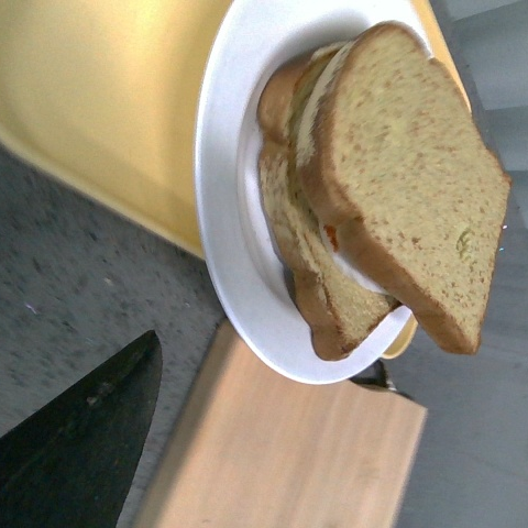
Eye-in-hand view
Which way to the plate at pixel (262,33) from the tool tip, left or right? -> left
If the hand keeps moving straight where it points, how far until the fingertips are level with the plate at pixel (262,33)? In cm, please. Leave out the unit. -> 9.7
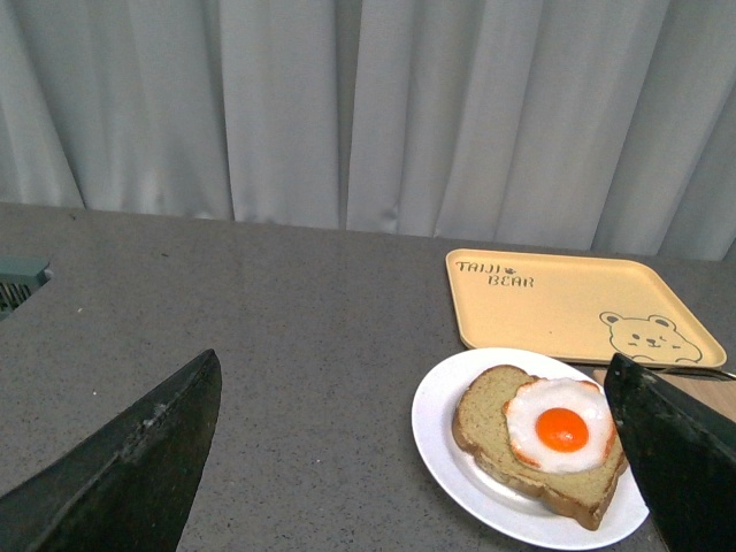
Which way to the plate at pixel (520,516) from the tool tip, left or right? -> right
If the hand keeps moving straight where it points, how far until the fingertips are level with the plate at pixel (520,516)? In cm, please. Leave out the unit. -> 12.7
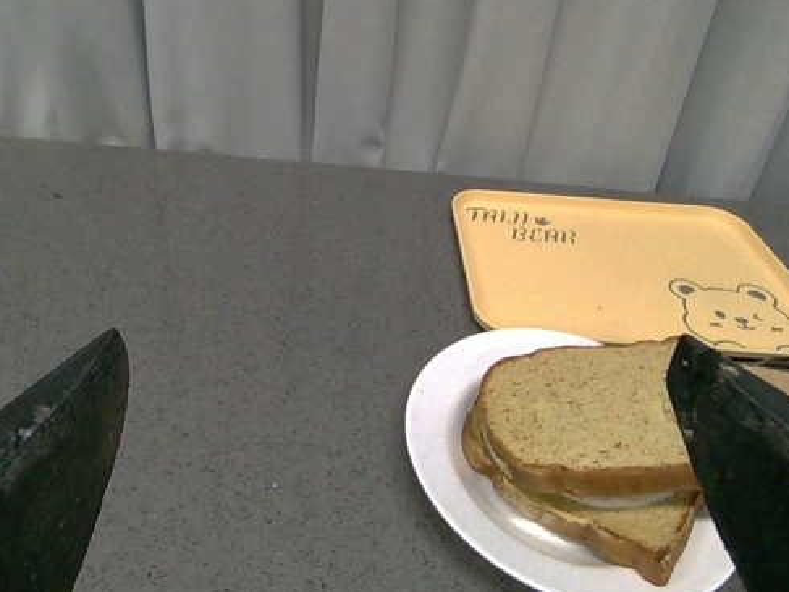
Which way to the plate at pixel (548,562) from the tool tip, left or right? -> right
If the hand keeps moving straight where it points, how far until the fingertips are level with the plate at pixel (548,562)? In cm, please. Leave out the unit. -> 12.7
